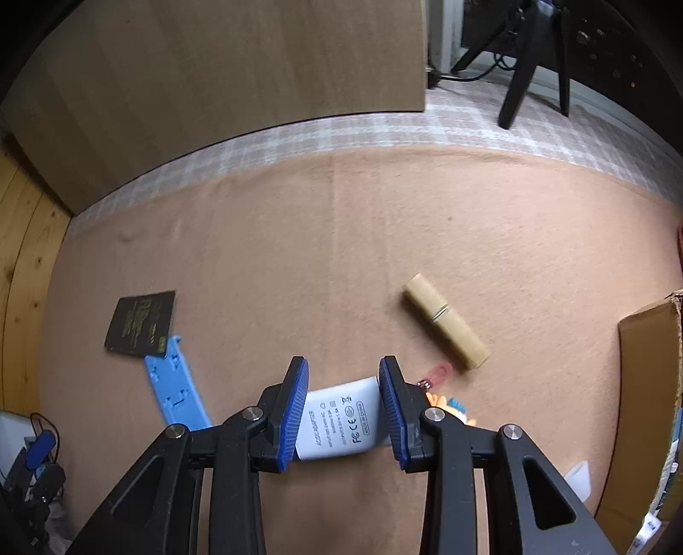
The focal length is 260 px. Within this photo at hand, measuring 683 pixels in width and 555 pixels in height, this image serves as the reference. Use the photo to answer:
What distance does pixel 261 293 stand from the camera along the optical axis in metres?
0.159

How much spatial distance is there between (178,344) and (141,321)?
0.160 ft

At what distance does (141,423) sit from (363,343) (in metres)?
0.189

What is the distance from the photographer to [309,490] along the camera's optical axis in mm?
122

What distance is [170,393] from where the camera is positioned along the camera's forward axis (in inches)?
5.65

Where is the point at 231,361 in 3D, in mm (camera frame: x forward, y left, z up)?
(150, 69, -41)

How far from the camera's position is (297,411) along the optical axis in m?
0.093

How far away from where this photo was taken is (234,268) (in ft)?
0.551

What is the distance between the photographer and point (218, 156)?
21.2cm

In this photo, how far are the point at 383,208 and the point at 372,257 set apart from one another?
36mm

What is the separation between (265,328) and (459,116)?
0.246m

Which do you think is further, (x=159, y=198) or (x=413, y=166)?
(x=159, y=198)

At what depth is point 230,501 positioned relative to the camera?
43 millimetres

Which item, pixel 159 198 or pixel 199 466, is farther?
pixel 159 198

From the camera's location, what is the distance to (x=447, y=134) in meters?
0.180

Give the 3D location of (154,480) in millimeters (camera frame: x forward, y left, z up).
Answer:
(45, 52, -51)

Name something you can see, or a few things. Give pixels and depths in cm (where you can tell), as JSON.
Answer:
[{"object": "bamboo-coloured tube", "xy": [446, 326], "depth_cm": 12.7}, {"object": "white block", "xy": [578, 475]}, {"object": "tan blanket", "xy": [341, 255], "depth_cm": 15.8}, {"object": "cardboard box", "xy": [644, 384]}, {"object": "blue phone stand", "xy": [177, 394], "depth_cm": 14.3}, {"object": "black card", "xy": [141, 324], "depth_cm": 16.3}]

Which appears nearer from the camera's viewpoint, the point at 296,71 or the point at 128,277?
the point at 296,71
